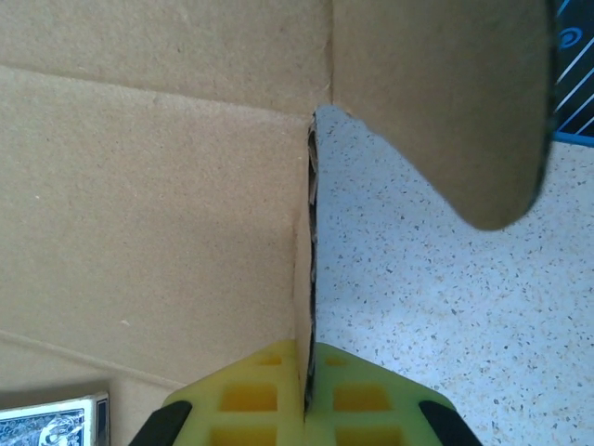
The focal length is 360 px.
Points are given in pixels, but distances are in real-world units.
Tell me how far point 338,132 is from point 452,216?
5.11 inches

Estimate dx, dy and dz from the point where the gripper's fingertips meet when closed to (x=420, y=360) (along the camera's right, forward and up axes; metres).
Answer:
(0.089, 0.174, -0.064)

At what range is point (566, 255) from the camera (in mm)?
300

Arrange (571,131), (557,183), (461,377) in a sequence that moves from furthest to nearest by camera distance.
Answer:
(571,131) > (557,183) > (461,377)

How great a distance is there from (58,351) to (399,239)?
269 mm

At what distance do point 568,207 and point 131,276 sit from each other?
0.36 m

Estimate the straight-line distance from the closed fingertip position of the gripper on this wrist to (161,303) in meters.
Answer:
0.17

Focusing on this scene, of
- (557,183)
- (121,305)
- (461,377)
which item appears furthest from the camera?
(557,183)

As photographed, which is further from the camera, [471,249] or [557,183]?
[557,183]

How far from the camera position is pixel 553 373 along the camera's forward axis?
0.866 ft

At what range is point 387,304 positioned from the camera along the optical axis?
0.928 ft

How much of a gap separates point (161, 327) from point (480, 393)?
22.8 centimetres

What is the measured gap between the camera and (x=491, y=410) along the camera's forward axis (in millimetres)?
254

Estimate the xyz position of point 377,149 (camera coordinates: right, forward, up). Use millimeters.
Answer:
(74, 340, 73)

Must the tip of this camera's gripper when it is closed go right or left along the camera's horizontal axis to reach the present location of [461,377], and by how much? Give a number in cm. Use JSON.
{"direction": "right", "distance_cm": 11.7}

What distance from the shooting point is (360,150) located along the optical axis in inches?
13.34

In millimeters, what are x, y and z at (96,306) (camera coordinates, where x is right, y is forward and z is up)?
(-135, 241, -53)

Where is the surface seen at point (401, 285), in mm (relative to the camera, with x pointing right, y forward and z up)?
(82, 289, -47)

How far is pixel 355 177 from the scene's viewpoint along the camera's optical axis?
328 millimetres

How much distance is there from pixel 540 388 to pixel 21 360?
0.37 metres

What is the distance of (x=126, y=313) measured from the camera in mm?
240

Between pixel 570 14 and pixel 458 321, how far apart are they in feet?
0.79

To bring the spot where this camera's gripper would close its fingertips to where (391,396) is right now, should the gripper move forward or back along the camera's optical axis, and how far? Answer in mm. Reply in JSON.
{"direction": "back", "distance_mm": 26}

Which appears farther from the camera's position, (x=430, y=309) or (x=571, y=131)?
(x=571, y=131)

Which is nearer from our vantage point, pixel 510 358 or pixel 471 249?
pixel 510 358

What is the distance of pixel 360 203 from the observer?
317 mm

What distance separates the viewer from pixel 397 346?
271 mm
